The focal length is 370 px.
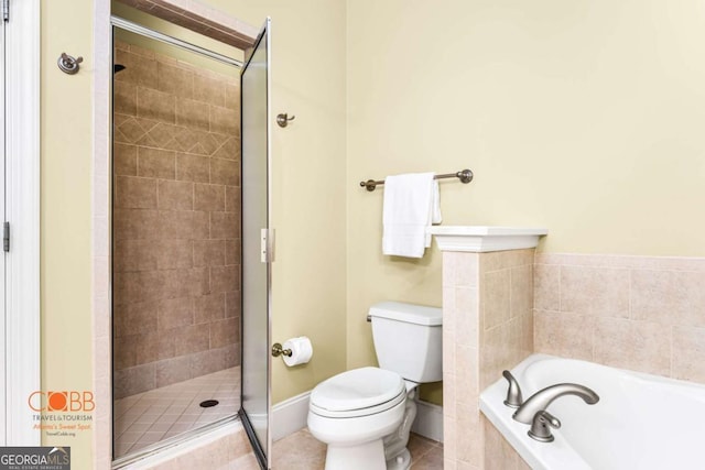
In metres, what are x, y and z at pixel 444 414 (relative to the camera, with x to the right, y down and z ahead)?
(0.35, 0.69, 1.43)

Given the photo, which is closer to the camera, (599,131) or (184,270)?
(599,131)

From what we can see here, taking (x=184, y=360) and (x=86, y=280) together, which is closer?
(x=86, y=280)

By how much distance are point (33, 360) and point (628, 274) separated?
2323mm

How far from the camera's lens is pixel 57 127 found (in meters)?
1.39

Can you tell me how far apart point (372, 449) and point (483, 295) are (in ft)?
2.84

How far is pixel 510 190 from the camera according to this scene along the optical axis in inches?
72.5

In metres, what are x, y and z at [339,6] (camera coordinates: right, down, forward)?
(-0.08, -1.52, 2.47)

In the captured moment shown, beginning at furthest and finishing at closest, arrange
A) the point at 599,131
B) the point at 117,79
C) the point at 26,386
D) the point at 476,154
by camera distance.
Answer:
the point at 117,79
the point at 476,154
the point at 599,131
the point at 26,386

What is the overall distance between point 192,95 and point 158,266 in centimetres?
128

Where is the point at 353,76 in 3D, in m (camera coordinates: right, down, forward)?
(0.00, -1.06, 2.50)

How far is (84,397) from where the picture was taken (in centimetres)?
143

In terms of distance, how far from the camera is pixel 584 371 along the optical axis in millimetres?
1566

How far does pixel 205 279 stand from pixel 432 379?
72.7 inches

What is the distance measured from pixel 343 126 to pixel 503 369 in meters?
1.76

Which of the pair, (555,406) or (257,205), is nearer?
(555,406)

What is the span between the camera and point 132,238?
8.18 feet

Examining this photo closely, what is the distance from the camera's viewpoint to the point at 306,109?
225 centimetres

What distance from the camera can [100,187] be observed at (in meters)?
1.47

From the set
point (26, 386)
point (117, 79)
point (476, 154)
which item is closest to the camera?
point (26, 386)

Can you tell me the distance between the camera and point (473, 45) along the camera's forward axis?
1.95 m

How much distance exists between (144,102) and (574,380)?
2.95m

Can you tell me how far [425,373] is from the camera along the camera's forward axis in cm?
183
